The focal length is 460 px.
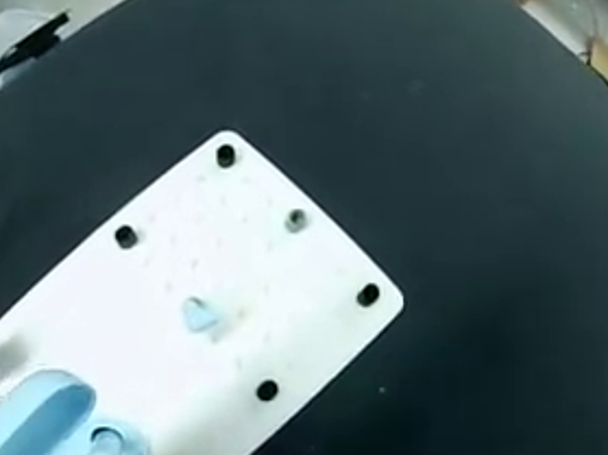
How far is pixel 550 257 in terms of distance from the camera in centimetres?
31.6

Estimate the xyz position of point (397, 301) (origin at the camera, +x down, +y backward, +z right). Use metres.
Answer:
(0.042, -0.270, 0.057)

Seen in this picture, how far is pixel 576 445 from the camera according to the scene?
26.6 centimetres

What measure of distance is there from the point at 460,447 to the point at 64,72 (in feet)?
1.279

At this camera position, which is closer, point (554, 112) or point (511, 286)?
point (511, 286)

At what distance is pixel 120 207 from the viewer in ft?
0.905

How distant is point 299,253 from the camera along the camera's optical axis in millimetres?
272

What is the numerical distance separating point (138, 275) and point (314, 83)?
192 millimetres

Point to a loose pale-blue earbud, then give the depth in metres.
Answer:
[201, 316], 0.218 metres

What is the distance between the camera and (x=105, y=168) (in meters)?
0.286

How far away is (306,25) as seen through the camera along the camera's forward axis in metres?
0.365

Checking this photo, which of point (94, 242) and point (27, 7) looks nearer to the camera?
point (94, 242)

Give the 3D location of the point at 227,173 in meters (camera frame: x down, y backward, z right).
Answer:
(-0.035, -0.287, -0.046)

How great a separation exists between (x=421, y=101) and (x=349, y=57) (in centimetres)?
6.4

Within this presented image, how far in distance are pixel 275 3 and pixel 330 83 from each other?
0.103 metres

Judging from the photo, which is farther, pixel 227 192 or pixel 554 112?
pixel 554 112

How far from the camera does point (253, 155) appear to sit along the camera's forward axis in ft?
0.969

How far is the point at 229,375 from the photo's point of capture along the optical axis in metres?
0.238
